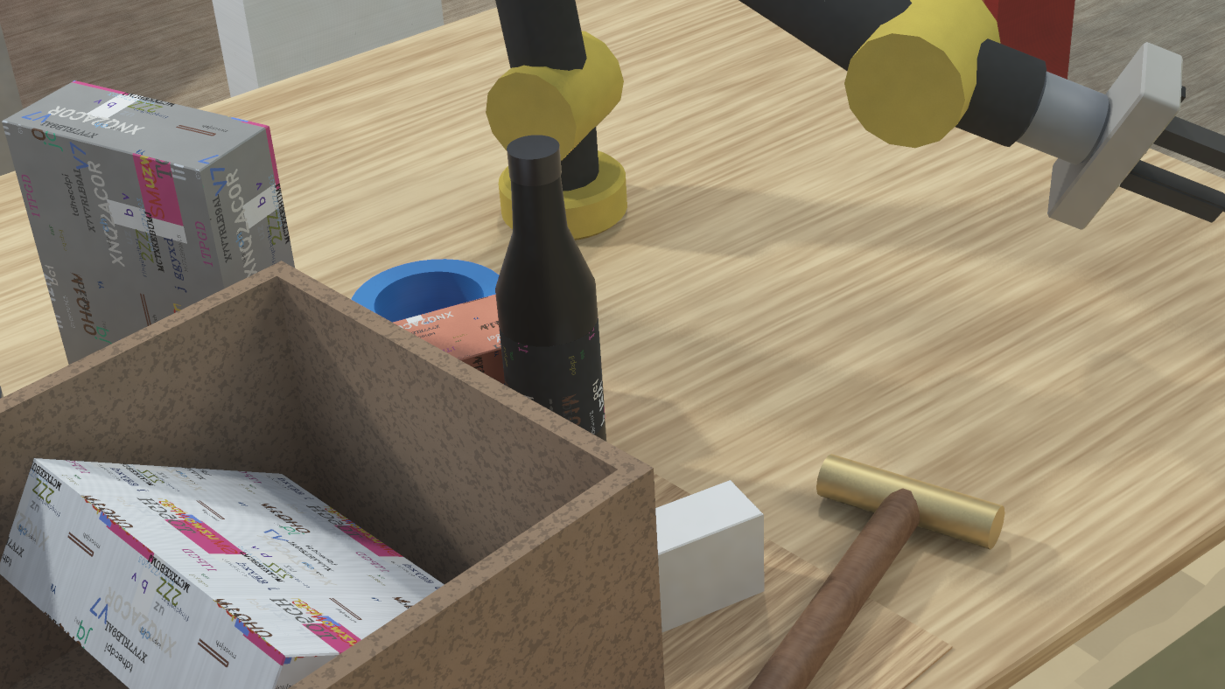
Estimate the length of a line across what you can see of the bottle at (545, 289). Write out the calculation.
Actual size ≈ 5.9 cm
Endpoints: (495, 293), (595, 286)
Apparent size = √((595 − 495)² + (293 − 286)²) = 100 px
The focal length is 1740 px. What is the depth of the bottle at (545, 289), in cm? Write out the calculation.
Distance from the camera = focal length × actual size / apparent size = 1740 × 5.9 / 100 = 102.7 cm
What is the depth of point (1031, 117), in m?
1.094
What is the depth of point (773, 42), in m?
1.647
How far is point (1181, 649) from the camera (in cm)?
56.6
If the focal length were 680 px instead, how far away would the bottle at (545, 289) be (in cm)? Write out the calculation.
Distance from the camera = focal length × actual size / apparent size = 680 × 5.9 / 100 = 40.1 cm
